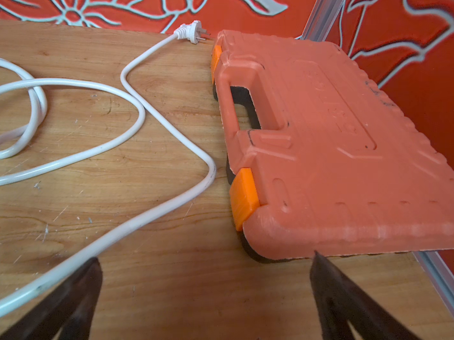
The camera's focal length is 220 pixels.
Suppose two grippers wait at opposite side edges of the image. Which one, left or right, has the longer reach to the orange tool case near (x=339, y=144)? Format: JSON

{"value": "left"}

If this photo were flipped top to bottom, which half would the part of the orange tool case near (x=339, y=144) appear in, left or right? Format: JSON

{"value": "right"}

